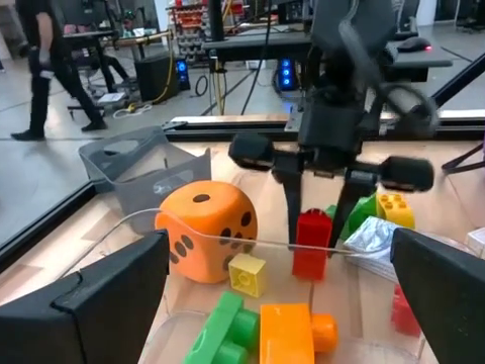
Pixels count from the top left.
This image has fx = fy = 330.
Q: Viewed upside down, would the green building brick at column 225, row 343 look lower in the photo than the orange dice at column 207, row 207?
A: No
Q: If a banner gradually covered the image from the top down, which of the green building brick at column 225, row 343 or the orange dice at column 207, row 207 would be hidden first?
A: The orange dice
